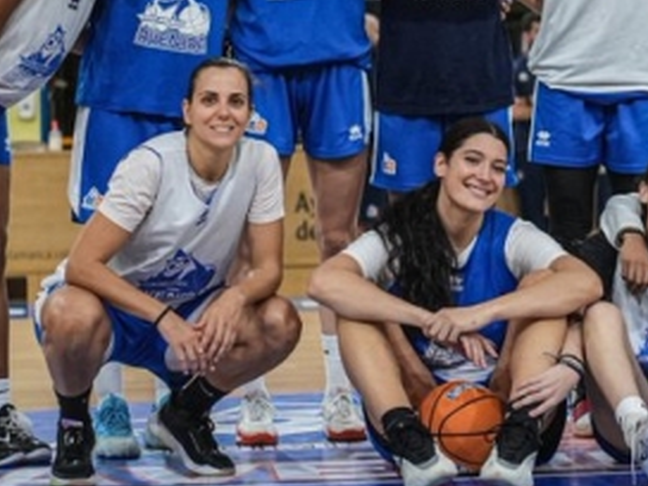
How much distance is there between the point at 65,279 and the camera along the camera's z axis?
5020 millimetres

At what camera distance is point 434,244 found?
4.97 metres

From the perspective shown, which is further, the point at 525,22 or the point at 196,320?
the point at 525,22

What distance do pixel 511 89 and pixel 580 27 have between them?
299 millimetres

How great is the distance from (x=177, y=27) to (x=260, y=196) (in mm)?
667

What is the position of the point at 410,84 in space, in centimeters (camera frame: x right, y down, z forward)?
(25, -46, 555)

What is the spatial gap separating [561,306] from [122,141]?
1.44 m

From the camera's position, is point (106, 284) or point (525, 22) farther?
point (525, 22)

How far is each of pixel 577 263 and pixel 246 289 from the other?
85 centimetres

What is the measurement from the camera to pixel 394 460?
492 cm

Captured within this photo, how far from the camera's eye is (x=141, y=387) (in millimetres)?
7724

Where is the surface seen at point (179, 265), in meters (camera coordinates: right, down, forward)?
(-0.38, 0.06, 5.16)

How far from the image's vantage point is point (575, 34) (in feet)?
18.0

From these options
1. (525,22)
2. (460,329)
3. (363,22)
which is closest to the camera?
(460,329)

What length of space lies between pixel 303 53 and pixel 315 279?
3.14 feet

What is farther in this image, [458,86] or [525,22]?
[525,22]

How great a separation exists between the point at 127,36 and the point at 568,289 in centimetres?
153

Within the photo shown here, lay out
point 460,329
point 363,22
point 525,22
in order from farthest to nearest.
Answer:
point 525,22 > point 363,22 > point 460,329

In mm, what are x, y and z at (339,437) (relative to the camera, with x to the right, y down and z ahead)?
(47, 569, 5707)

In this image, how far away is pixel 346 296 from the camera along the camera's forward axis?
190 inches

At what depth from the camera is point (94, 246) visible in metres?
4.94

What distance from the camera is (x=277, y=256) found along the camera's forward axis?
5.04 m

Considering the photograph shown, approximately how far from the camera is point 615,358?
4.78 m
